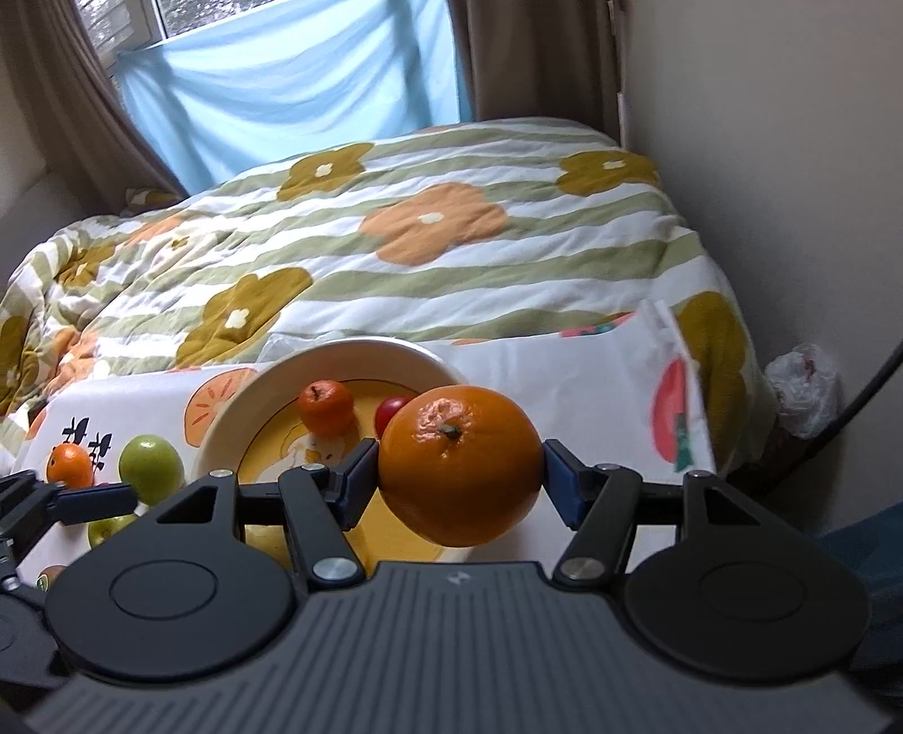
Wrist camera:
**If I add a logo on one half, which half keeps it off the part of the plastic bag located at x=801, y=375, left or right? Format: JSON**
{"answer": "left"}

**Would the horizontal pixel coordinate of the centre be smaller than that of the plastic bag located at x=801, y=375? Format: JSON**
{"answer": "yes"}

